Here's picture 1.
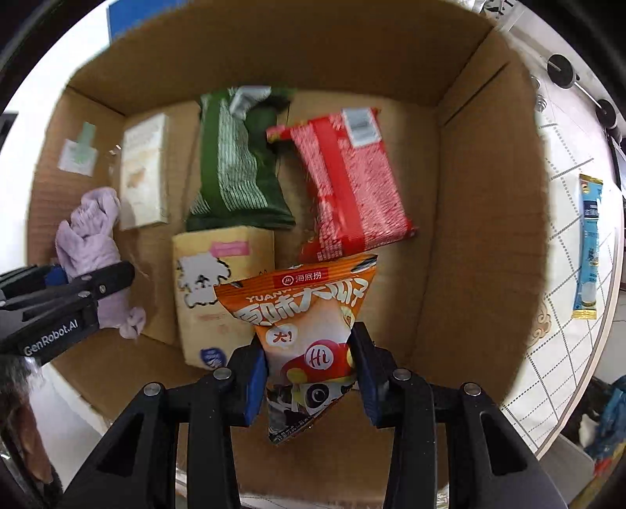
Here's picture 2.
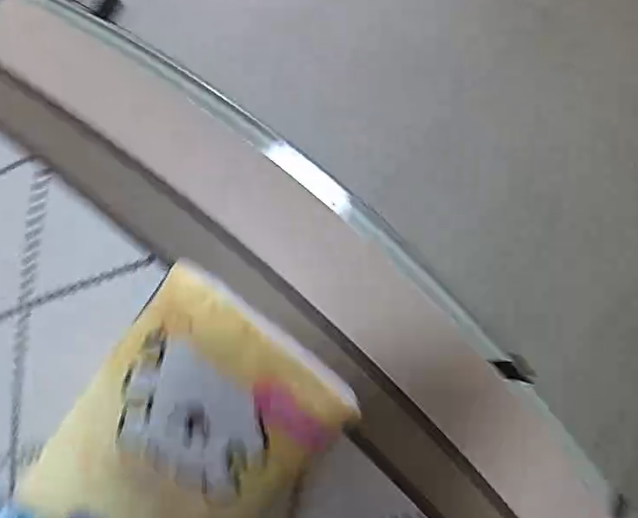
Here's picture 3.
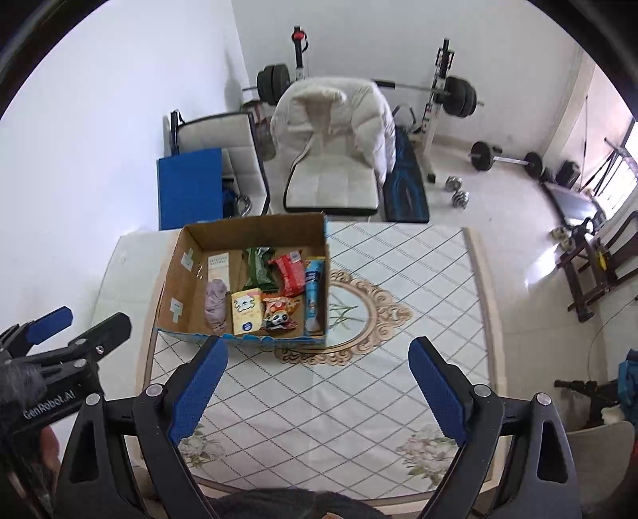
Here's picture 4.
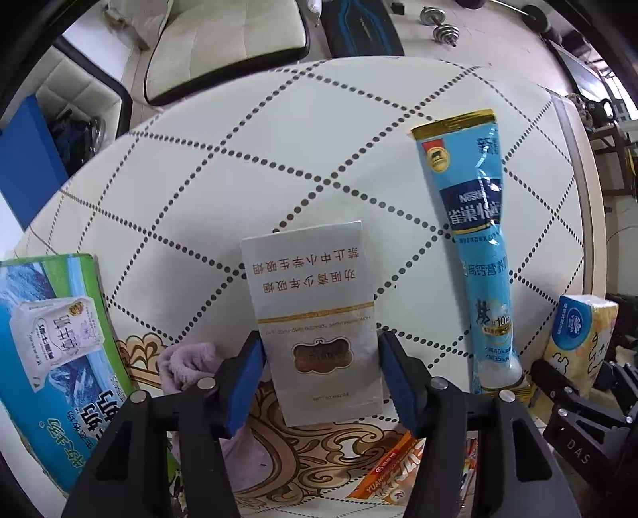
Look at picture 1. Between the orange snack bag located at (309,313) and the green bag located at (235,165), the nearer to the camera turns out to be the orange snack bag.
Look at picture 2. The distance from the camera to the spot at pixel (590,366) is 90.2 cm.
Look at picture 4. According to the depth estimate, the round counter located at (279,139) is 10.4 cm from the camera.
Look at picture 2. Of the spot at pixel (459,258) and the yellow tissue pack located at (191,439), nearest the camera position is the yellow tissue pack located at (191,439).
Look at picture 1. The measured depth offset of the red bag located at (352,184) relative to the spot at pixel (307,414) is 4.1 cm.
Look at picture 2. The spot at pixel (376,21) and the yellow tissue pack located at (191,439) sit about 94.7 cm from each other.
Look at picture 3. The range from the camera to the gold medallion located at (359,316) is 51.2 cm.
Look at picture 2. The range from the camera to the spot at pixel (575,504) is 18.8 cm.
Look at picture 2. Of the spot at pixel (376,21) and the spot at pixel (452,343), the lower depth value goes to the spot at pixel (452,343).
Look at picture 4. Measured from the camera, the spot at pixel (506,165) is 10.2 cm away.
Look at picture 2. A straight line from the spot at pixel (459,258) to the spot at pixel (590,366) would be 32.2 cm long.
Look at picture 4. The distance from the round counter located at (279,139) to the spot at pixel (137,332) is 14.2 cm.
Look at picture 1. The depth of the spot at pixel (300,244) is 17.3 cm.
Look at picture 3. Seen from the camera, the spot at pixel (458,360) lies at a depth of 44.5 cm.
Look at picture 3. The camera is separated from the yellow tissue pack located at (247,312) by 47.6 cm.
